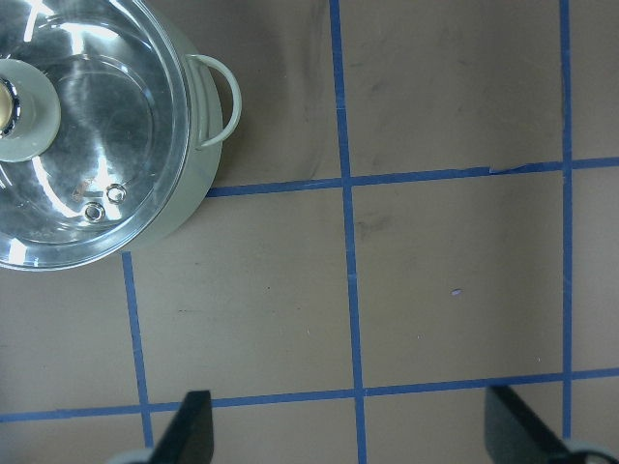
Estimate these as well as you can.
Operator: What 3D move, in the hand's own frame, puts the fingertips on the lid located at (88, 134)?
A. right 194mm; down 118mm; forward 215mm
B. left 194mm; down 118mm; forward 215mm
C. right 194mm; up 118mm; forward 215mm
D. left 194mm; up 118mm; forward 215mm
Robot: D
